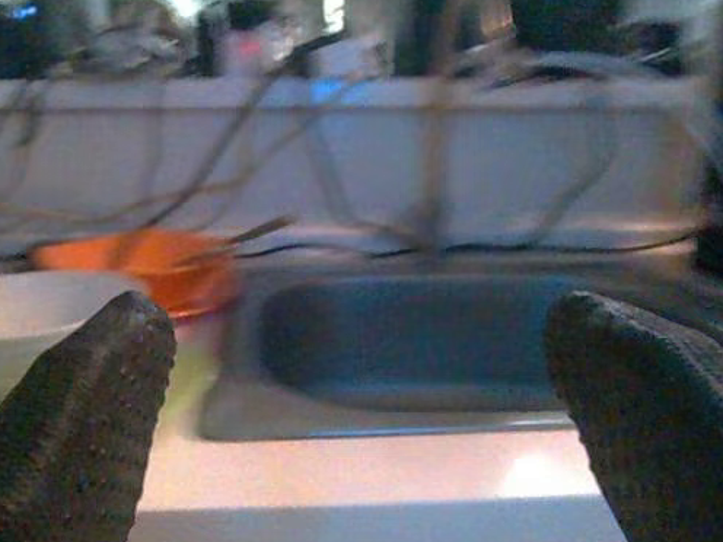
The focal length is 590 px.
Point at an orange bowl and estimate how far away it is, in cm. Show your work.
Pixel: (197, 287)
Opposite edges: (32, 257), (235, 280)
Apparent size = √((235 - 32)² + (280 - 257)²) = 204 px
True size ≈ 20.8 cm
Distance = focal length × true size / apparent size = 590 × 20.8 / 204 = 60.2 cm
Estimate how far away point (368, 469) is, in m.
0.34
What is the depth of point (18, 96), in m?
0.73
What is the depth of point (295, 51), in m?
0.74
